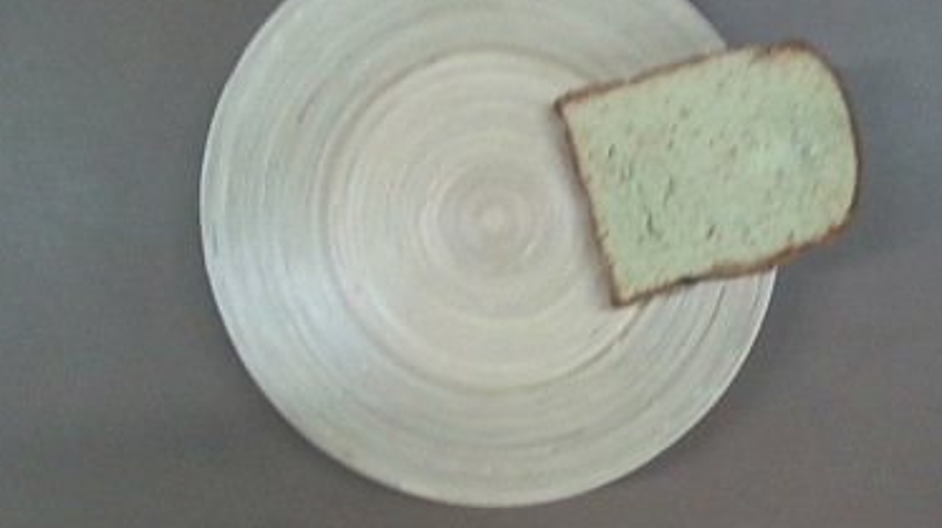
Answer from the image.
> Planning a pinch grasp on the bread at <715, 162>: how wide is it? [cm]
Best guess: 14.0 cm.
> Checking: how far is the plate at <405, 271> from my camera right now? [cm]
Close to 54.4 cm.
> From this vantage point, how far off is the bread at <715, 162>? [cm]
Roughly 49.7 cm from the viewpoint.
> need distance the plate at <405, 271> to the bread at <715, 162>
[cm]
Roughly 18.0 cm.
